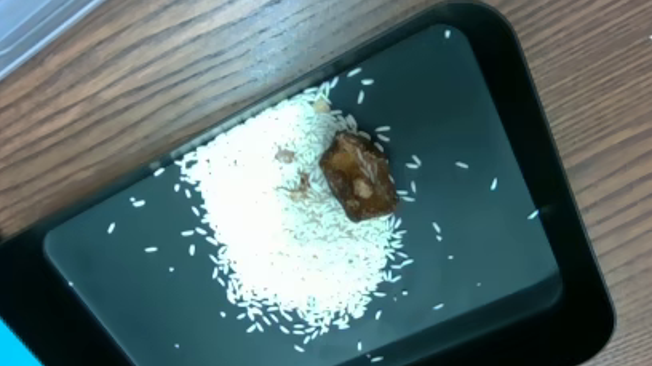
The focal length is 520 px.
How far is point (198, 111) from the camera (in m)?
0.255
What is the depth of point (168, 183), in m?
0.267
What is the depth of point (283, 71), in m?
0.247
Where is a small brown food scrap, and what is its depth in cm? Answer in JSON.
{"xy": [353, 163], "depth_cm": 24.1}
